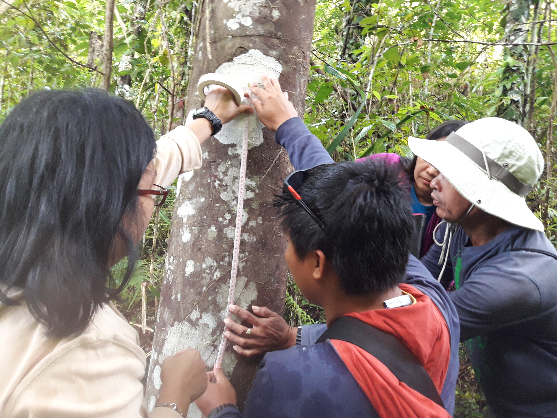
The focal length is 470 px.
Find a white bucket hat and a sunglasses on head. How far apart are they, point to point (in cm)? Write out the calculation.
White bucket hat: pixel (498, 172), depth ~ 102.3 cm
Sunglasses on head: pixel (295, 185), depth ~ 82.6 cm
Difference in the image plane ~ 44.8 cm
Depth difference = 102.3 - 82.6 = 19.7 cm
Straight-line distance = sqrt(difference in the image plane**2 + depth difference**2) = sqrt(44.8**2 + 19.7**2) = 48.9 cm
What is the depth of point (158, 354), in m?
0.899
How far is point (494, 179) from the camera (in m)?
1.026
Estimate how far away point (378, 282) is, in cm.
75.1
